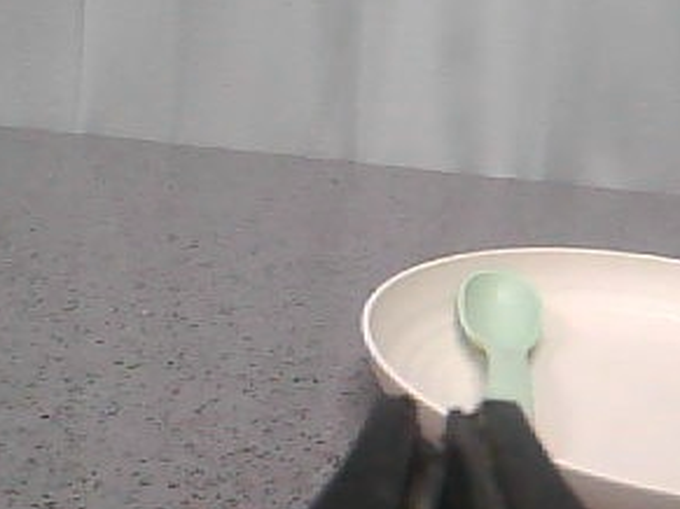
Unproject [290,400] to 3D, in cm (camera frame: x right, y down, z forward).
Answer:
(-1.7, 5.2, 41.4)

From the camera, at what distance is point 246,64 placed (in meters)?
0.771

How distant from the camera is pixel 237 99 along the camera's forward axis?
0.778 m

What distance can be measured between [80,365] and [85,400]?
0.097 ft

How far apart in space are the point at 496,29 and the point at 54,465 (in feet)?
1.604

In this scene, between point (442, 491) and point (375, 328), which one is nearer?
point (442, 491)

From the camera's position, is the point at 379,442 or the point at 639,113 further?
the point at 639,113

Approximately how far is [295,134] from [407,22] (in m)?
0.108

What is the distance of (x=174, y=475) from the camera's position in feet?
1.173

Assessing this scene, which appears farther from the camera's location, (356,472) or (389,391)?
(389,391)

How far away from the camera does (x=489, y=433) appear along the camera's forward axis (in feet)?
0.370

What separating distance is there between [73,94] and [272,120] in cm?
13.1

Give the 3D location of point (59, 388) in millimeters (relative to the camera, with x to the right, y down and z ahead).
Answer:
(-96, 46, 411)

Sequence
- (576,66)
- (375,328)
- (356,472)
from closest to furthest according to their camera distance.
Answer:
(356,472)
(375,328)
(576,66)

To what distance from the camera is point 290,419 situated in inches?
15.72

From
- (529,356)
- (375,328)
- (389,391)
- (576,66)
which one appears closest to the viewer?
(389,391)

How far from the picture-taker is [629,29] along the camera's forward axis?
751 millimetres

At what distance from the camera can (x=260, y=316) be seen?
1.614 feet

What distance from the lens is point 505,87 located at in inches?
30.23

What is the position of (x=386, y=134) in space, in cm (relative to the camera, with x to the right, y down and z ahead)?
(3.2, -8.2, 78.1)

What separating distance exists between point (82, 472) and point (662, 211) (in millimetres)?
475

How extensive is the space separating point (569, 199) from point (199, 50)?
263 mm

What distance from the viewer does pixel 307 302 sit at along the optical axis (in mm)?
512
